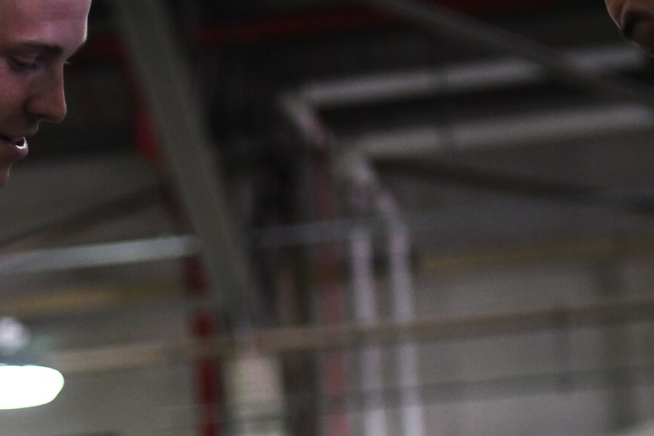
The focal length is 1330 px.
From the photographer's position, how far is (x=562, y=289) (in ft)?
34.6

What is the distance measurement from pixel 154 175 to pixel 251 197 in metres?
1.25

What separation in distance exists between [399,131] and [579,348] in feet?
8.20

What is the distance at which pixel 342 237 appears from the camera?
28.7 feet

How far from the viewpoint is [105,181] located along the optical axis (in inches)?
397

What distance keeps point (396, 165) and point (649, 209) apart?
182 centimetres

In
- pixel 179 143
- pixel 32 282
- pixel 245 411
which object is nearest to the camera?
pixel 179 143

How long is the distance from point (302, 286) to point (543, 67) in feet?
11.5

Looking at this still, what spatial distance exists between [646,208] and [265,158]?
2.66 metres

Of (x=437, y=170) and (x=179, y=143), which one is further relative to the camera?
(x=437, y=170)

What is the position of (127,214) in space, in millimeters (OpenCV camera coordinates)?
(-1540, -25, 10198)

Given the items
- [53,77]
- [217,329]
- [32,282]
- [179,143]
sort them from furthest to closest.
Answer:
[32,282] → [217,329] → [179,143] → [53,77]

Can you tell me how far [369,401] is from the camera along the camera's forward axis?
29.5 feet

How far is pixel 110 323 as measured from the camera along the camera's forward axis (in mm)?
11660

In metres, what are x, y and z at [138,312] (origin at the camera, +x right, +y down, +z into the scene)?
(-1.66, 0.83, 11.58)

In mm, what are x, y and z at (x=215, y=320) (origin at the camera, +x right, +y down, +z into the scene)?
(-819, 756, 9733)

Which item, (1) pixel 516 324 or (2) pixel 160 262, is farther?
(2) pixel 160 262

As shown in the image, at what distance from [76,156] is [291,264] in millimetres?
1813

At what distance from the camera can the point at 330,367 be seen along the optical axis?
9469mm

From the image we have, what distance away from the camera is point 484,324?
7.35m

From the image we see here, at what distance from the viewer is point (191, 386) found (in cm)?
1141

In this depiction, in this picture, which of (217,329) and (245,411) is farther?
(217,329)

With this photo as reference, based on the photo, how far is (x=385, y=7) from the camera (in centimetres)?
614
